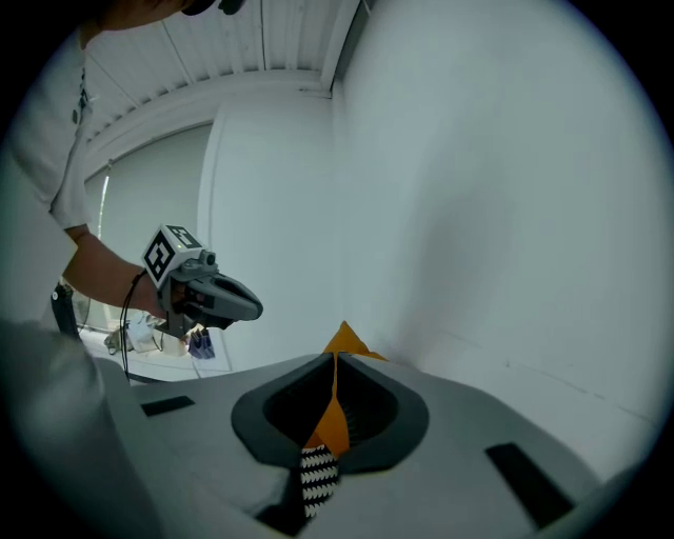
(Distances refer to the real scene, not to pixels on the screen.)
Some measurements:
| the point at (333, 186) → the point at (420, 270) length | 1052 mm |
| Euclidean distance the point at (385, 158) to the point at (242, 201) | 1028 mm |
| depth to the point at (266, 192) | 1074 mm |
